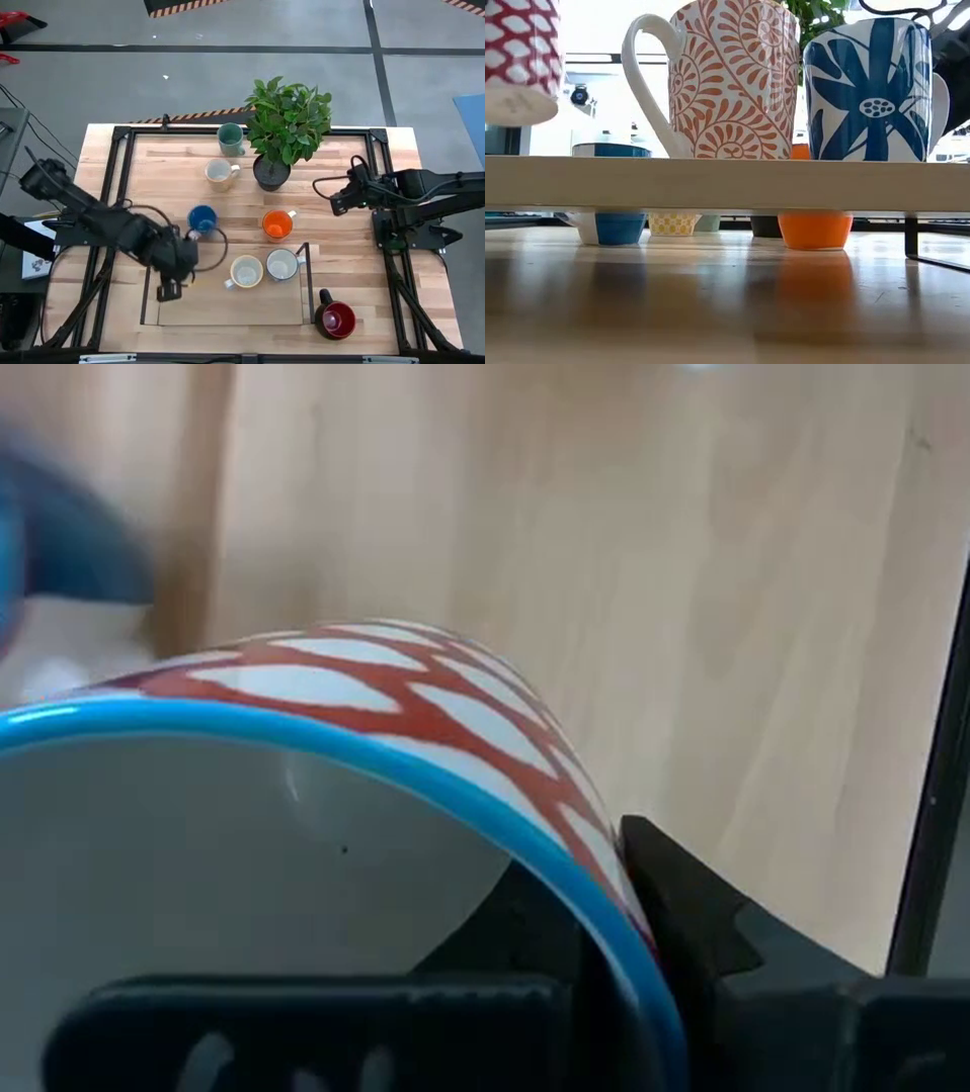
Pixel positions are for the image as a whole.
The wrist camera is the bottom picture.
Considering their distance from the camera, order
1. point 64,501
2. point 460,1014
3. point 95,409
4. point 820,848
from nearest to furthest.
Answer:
point 460,1014 < point 64,501 < point 95,409 < point 820,848

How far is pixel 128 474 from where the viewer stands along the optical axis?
9.92 inches

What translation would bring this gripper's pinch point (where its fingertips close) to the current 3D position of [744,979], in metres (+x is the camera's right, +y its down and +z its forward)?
(0.002, 0.002, -0.053)

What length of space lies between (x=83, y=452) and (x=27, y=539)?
0.115 m

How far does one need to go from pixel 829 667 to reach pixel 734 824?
0.080 m

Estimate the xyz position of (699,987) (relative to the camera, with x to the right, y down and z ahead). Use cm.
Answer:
(2.0, 2.4, 5.9)

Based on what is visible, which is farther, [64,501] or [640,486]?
[640,486]

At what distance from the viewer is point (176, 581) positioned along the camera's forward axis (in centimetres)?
25.7

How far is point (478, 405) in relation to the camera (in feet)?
0.832

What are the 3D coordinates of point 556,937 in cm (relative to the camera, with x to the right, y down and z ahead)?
(0.7, 2.1, 6.5)

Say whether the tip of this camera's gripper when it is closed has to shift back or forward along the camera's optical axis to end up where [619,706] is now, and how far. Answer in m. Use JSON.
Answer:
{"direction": "forward", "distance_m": 0.159}

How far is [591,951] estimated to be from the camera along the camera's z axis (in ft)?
0.210

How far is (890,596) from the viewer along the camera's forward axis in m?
0.273

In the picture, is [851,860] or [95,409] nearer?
[95,409]

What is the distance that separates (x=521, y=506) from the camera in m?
0.258

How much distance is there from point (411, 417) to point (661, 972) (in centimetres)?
24.1

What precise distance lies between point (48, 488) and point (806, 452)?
263 mm

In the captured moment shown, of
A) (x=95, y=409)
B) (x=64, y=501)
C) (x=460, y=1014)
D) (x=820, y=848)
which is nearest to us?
(x=460, y=1014)

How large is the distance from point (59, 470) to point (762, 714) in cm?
28.8

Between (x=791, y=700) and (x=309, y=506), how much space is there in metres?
0.213

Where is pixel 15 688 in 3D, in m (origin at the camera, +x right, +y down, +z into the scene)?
(-0.115, -0.010, 0.172)

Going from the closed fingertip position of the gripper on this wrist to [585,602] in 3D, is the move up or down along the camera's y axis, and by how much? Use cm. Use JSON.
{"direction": "up", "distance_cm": 7.0}

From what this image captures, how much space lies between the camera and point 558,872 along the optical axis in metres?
0.063

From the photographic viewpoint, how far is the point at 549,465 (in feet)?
0.840

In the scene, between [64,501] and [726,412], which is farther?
[726,412]

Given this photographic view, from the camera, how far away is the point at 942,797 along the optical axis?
280 millimetres

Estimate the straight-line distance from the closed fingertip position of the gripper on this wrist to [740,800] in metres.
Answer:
0.189
